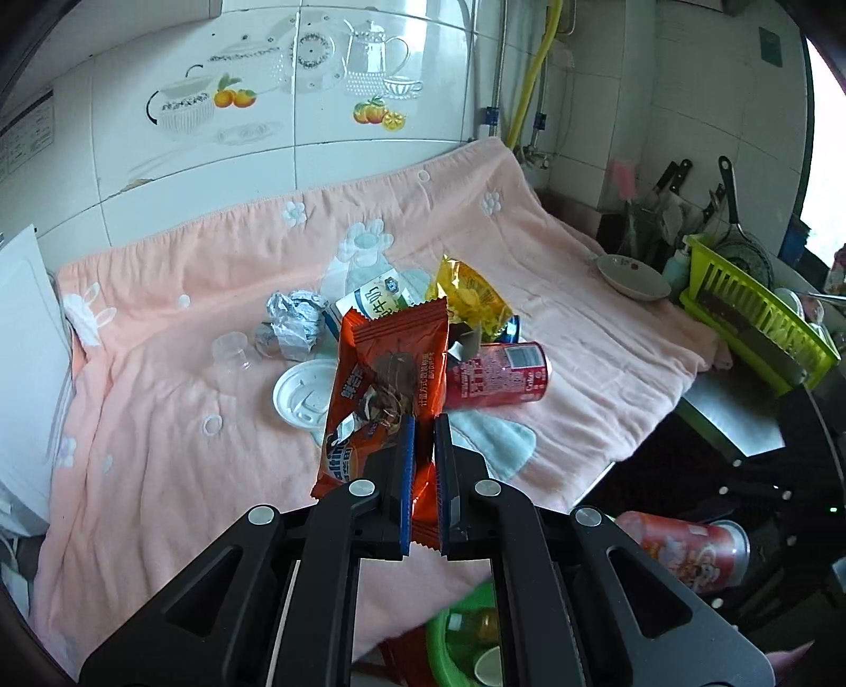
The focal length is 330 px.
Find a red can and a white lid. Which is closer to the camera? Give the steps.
Red can: at (506, 373), depth ≈ 29.5 cm
White lid: at (304, 390), depth ≈ 32.9 cm
Comparison: 29.5 < 32.9
Closer: red can
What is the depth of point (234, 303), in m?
0.442
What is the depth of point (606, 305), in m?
0.527
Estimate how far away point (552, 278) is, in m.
0.578
